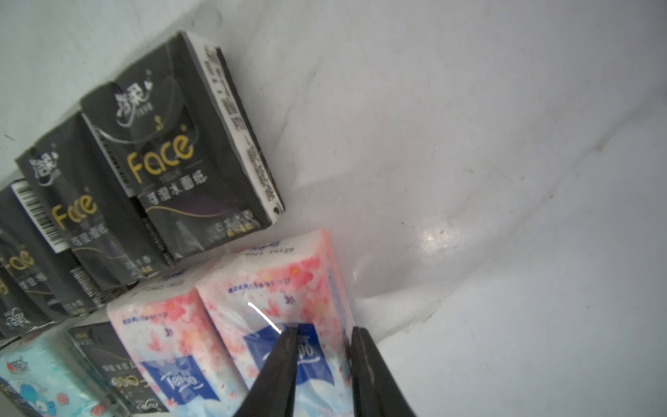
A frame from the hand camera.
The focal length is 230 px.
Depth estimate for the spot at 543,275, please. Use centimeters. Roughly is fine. 9
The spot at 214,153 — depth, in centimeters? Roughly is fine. 8
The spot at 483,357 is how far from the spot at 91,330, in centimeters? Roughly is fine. 20
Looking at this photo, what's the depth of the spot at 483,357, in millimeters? 107
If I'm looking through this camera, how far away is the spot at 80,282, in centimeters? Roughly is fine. 11
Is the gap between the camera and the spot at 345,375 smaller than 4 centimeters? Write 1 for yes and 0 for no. 0
